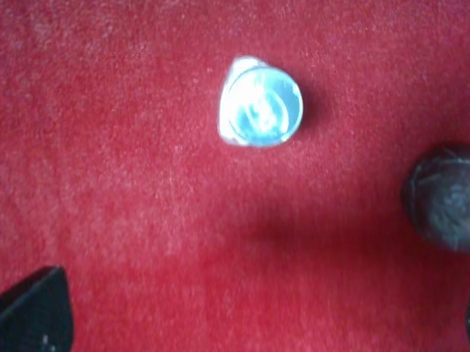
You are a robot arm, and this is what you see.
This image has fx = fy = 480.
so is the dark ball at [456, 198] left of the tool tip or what No
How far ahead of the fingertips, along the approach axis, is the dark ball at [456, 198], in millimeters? About 117 millimeters
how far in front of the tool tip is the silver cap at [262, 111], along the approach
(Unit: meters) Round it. About 0.08 meters
